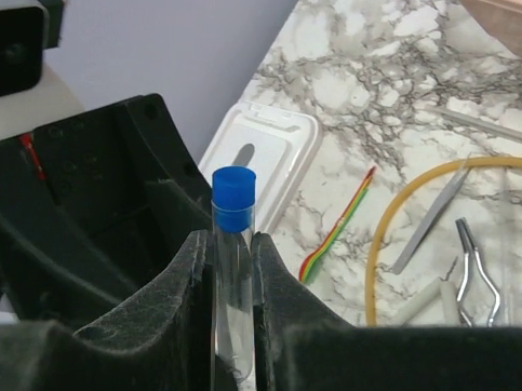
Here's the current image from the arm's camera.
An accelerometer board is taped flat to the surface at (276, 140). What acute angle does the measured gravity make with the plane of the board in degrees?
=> 83
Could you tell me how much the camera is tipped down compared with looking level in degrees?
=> 37
